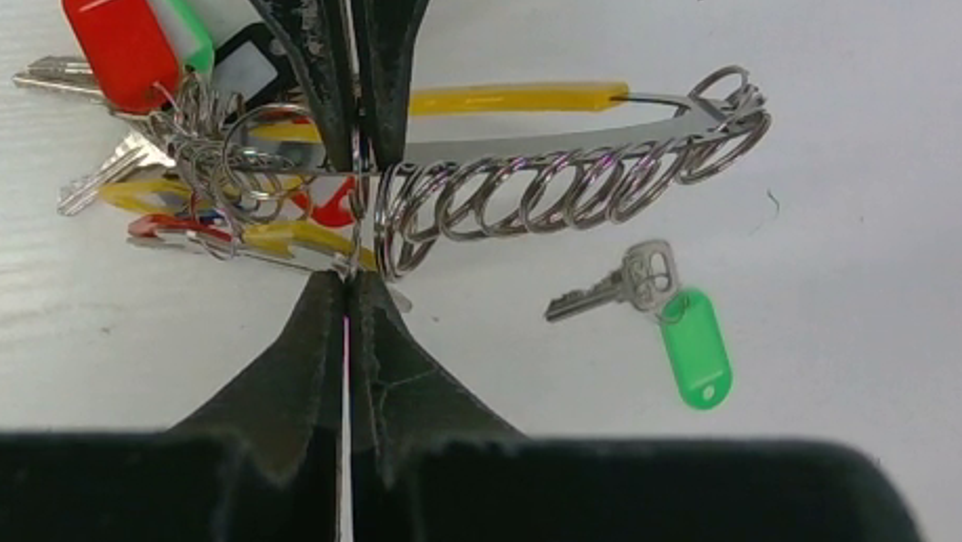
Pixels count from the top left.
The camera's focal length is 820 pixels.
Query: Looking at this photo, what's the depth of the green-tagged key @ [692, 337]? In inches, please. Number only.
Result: 11.8
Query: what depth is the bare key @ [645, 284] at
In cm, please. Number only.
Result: 29.3
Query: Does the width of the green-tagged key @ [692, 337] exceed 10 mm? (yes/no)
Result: Yes.
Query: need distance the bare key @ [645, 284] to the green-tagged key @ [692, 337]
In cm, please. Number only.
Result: 2.8
